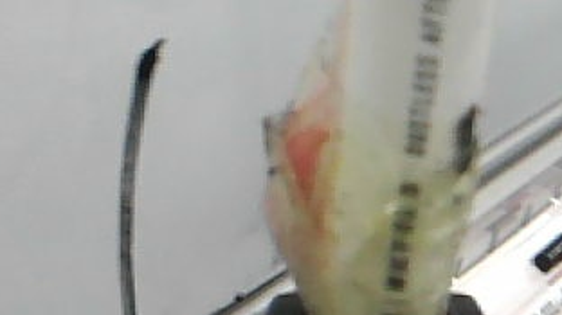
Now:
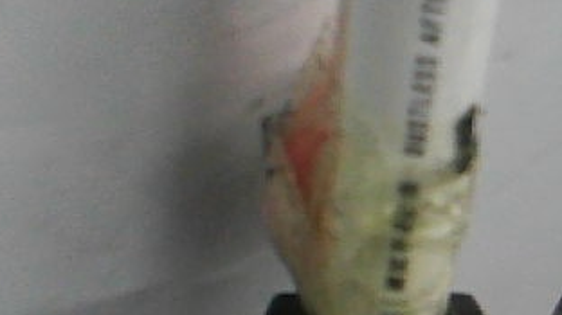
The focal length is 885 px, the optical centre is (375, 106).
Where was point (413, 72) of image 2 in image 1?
moved
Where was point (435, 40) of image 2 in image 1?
moved
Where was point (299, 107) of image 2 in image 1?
moved
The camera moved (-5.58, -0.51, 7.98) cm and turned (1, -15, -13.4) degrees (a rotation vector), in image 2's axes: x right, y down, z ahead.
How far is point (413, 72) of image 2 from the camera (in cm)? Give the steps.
Same point in image 1: it moved, so can't triangulate
Estimated depth: about 7.7 cm
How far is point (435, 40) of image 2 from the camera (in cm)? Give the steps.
Same point in image 1: it moved, so can't triangulate
Estimated depth: about 7.6 cm
